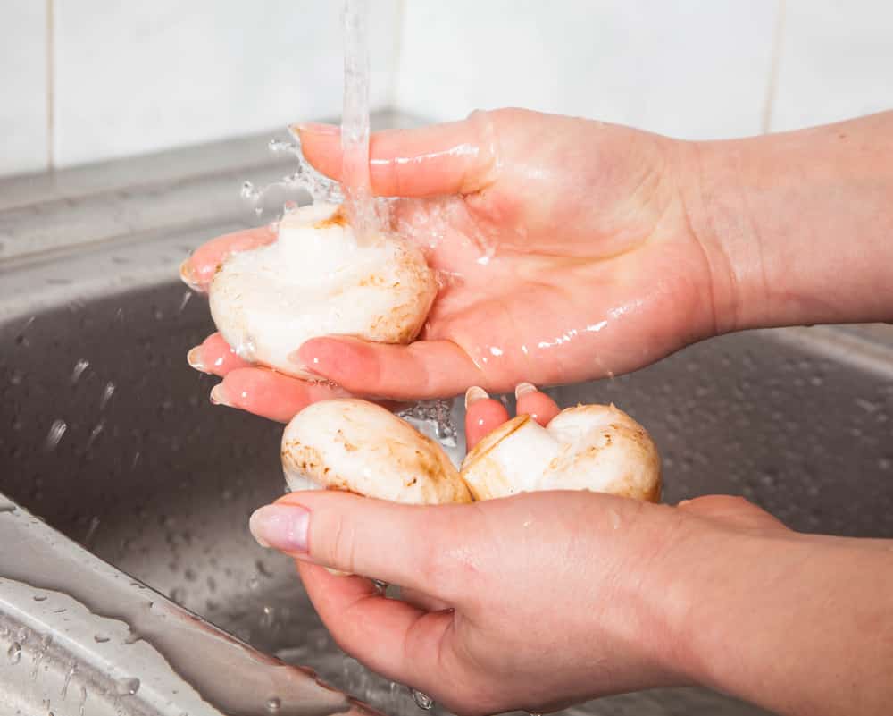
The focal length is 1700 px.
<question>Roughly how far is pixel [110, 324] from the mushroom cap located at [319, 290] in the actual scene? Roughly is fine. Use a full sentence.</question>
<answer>The vector from pixel [110, 324] to the mushroom cap located at [319, 290] has a length of 10 centimetres.</answer>
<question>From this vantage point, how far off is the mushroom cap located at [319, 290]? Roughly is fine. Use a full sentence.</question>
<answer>The mushroom cap located at [319, 290] is at a depth of 47 centimetres.</answer>
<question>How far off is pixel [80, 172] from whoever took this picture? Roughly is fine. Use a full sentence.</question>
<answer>From where the picture was taken, pixel [80, 172] is about 61 centimetres away.</answer>
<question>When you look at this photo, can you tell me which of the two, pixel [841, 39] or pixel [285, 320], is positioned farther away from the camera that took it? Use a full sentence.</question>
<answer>In this photo, of pixel [841, 39] and pixel [285, 320], the more distant one is pixel [841, 39].</answer>
